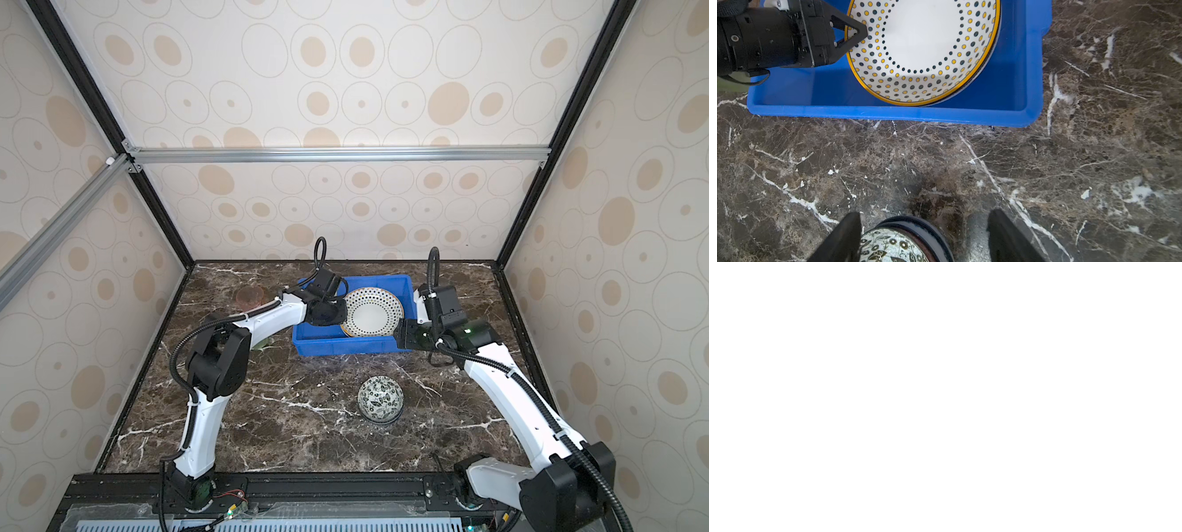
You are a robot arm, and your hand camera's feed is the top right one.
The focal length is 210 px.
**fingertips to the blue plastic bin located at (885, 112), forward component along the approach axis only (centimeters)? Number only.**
12.8

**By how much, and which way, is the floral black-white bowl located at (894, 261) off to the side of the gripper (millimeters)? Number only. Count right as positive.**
-36

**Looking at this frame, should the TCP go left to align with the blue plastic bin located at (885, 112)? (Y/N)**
Y.

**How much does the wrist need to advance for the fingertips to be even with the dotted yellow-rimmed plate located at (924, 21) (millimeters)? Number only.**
241

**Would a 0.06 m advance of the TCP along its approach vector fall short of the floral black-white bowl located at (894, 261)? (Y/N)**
Y.

